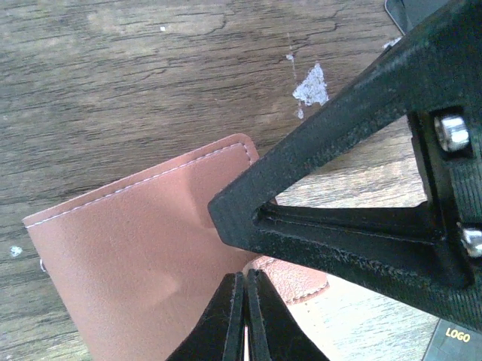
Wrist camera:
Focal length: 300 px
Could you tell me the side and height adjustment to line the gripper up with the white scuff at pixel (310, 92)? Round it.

0.03 m right / 0.06 m up

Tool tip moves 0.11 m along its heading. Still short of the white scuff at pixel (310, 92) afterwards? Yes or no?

No

